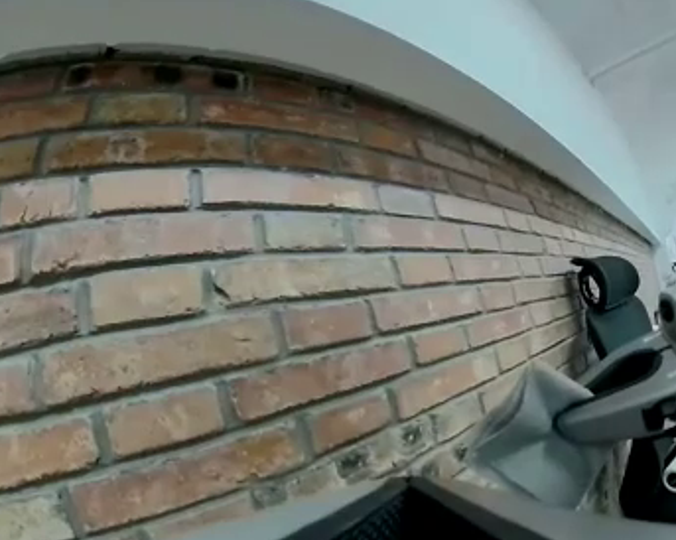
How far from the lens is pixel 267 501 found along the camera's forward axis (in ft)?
0.821

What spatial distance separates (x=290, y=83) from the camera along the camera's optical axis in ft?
1.455

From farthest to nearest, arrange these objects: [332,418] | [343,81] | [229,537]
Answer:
[343,81] → [332,418] → [229,537]

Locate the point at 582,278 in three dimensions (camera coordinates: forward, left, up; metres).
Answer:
(0.706, -0.713, 0.006)

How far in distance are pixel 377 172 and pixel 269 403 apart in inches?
14.30

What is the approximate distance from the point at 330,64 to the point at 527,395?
1.523 ft

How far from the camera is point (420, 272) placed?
0.443 m

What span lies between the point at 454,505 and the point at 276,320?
10.98 inches

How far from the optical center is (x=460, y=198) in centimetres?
55.2

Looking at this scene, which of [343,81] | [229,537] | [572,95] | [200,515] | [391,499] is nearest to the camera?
[229,537]

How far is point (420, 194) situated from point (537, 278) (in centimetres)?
38.7

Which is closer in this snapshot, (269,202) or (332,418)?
(332,418)

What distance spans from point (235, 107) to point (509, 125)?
51.5 cm

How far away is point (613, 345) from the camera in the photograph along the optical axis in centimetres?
50.2

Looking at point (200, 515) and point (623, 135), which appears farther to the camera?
point (623, 135)

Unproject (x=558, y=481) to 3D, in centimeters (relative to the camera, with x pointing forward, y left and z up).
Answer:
(14.4, -16.0, -15.2)

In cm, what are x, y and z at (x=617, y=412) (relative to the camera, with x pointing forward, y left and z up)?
(12.2, -17.7, -8.4)

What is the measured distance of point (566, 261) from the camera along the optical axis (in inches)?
29.47

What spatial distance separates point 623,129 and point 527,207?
3238mm

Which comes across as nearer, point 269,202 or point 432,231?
point 269,202

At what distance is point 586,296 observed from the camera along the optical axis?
68.0 cm

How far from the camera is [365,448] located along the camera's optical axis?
315mm

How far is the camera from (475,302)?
484 mm
